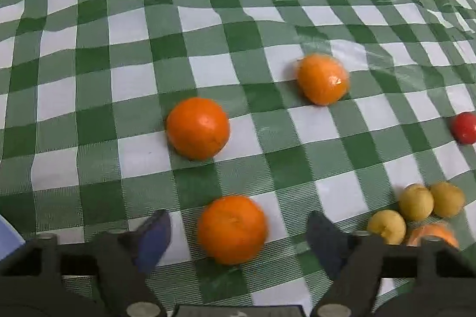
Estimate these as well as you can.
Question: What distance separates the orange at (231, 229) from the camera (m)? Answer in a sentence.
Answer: The orange at (231, 229) sits 0.159 meters from the camera.

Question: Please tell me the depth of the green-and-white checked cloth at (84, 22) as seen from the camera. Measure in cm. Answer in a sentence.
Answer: From the viewpoint of this photo, the green-and-white checked cloth at (84, 22) is 24.1 centimeters away.

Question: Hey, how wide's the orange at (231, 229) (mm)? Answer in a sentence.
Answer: The physical width of the orange at (231, 229) comes out to 38 millimeters.

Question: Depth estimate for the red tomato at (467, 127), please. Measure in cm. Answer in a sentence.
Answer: The red tomato at (467, 127) has a depth from the camera of 23.5 centimeters.

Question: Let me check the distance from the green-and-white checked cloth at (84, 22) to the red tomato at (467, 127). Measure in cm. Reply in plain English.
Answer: Straight-line distance, the green-and-white checked cloth at (84, 22) to the red tomato at (467, 127): 34.3 centimeters.

